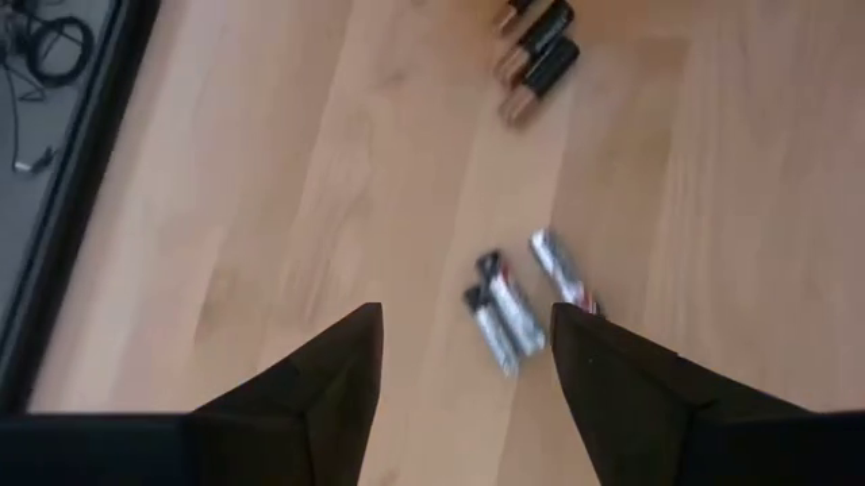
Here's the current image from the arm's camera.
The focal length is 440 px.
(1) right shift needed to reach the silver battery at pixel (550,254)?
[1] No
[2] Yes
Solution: 2
